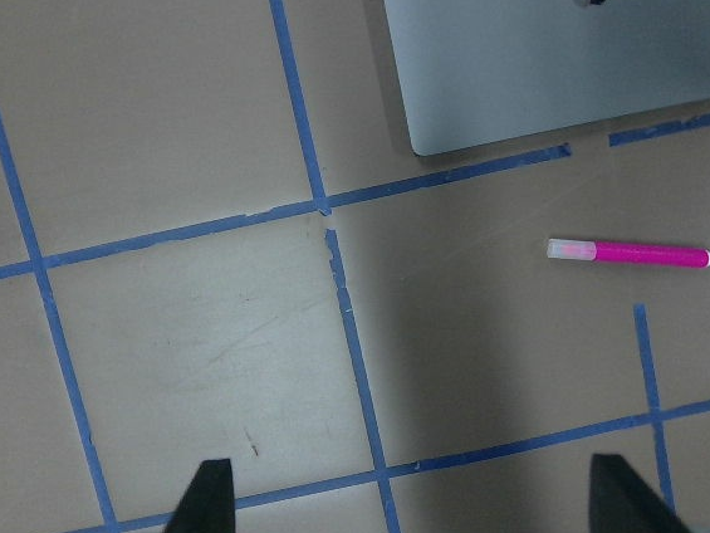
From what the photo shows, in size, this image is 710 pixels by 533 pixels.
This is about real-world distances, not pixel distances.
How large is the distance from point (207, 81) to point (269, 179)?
3.60 inches

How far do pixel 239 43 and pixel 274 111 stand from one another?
0.059 metres

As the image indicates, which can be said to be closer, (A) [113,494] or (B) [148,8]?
(B) [148,8]

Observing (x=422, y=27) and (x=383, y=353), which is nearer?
(x=422, y=27)

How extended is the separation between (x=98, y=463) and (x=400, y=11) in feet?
1.501

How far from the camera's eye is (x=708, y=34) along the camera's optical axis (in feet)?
1.454

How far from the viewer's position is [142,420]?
0.509 m

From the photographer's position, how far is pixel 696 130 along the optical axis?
1.513ft

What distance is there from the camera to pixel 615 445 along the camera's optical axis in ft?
1.654

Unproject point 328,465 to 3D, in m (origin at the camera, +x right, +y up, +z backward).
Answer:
(-0.023, -0.174, -0.512)

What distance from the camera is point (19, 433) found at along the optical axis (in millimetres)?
513

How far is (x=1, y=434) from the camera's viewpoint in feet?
1.683

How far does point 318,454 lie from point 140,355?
0.576ft

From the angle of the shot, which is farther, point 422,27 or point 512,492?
point 512,492

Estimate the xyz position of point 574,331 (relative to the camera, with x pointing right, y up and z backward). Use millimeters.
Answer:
(185, -55, -488)

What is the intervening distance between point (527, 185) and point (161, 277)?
31.2cm

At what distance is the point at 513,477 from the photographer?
51.0cm

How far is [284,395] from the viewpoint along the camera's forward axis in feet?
1.653

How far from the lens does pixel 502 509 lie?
1.691 ft

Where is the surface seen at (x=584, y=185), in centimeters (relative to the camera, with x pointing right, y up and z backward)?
(18.7, 6.6, -46.9)

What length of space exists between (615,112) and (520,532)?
1.210 ft
